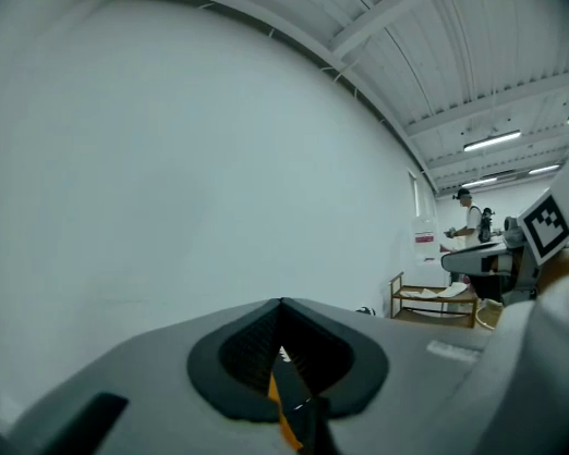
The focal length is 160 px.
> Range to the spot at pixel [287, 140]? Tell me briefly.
79.7 cm.
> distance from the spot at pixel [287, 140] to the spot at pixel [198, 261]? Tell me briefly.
About 71.0 cm.
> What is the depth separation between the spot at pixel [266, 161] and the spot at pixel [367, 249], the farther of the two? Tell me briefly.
44.9 cm.
